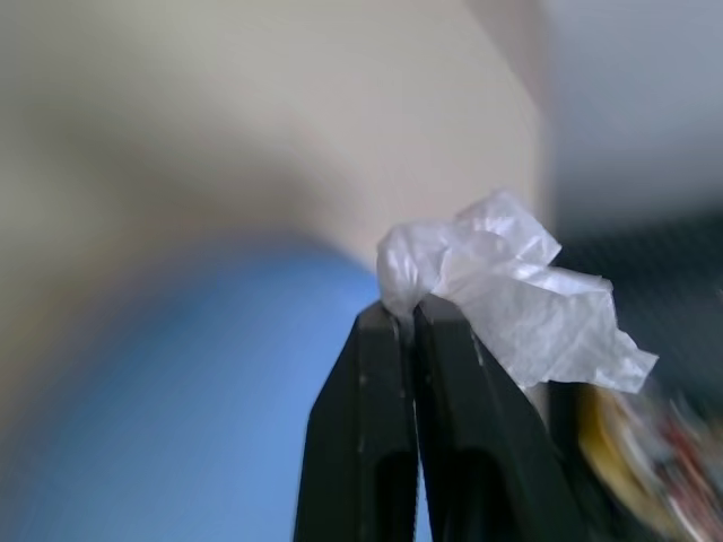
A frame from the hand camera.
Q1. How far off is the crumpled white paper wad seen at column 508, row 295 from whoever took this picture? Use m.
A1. 0.105 meters

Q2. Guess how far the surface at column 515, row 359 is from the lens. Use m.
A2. 0.105 meters

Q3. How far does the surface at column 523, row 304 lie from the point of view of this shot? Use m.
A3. 0.106 meters

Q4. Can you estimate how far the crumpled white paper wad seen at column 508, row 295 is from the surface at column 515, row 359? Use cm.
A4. 1.5 centimeters

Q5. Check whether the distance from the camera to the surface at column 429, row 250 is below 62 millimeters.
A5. Nope

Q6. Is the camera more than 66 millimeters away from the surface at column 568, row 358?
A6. Yep

